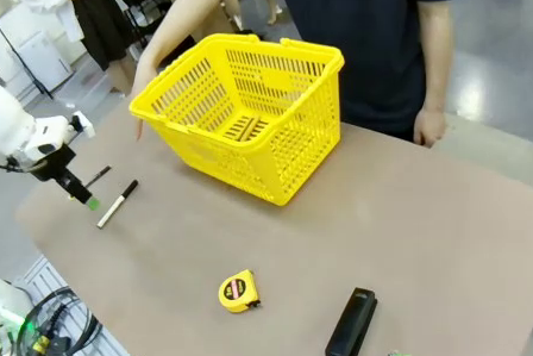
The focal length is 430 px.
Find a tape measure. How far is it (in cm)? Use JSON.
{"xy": [238, 292], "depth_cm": 66.1}
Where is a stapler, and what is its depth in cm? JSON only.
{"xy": [351, 330], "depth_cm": 54.9}
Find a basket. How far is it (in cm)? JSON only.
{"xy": [243, 113], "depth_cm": 95.2}
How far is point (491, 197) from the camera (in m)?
0.631
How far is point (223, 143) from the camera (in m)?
0.632
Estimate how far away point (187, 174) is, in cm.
90.7
